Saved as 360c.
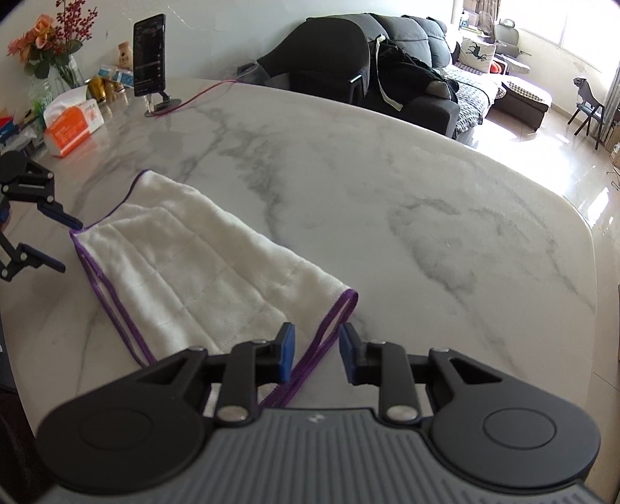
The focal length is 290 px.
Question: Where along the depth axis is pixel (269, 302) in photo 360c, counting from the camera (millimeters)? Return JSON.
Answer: {"answer_mm": 201}

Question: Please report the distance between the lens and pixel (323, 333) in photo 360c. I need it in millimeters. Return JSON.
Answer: {"answer_mm": 181}

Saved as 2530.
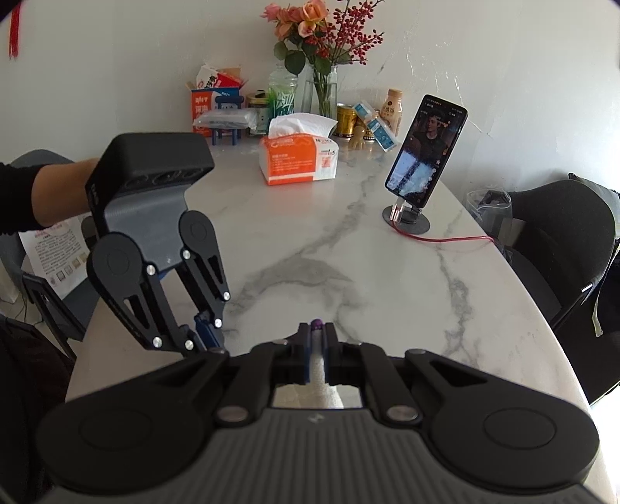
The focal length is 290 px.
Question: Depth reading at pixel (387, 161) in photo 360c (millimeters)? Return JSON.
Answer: {"answer_mm": 321}

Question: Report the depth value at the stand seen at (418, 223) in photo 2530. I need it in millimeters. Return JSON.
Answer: {"answer_mm": 460}

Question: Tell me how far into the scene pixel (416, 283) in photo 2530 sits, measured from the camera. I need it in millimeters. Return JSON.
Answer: {"answer_mm": 356}

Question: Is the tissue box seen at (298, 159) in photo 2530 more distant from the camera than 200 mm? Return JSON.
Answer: {"answer": true}

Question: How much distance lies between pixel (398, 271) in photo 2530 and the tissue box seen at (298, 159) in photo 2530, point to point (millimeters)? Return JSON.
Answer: {"answer_mm": 267}

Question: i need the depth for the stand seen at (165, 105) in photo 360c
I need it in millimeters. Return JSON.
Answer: {"answer_mm": 468}

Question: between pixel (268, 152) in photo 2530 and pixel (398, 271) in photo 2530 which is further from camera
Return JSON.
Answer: {"answer": "pixel (268, 152) in photo 2530"}

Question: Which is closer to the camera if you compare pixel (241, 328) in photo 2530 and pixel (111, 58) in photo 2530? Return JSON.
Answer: {"answer": "pixel (241, 328) in photo 2530"}

